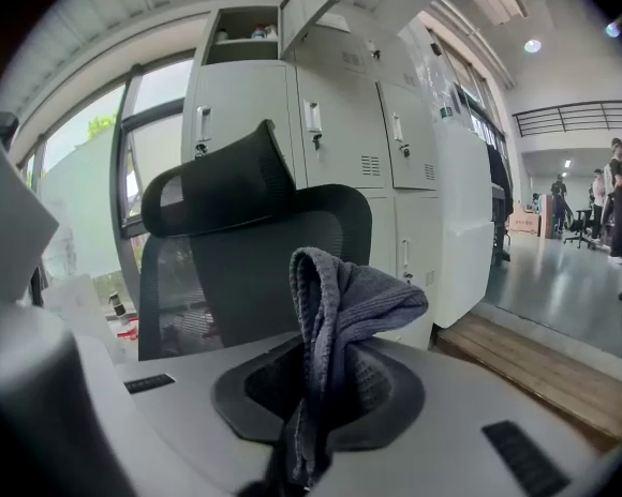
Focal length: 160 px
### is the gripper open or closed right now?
it's closed on the cloth.

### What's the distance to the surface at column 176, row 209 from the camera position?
About 27.8 centimeters.

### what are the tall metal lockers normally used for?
storing belongings

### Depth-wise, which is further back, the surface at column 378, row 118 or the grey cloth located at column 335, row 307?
The surface at column 378, row 118.

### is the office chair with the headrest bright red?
no, the office chair is black.

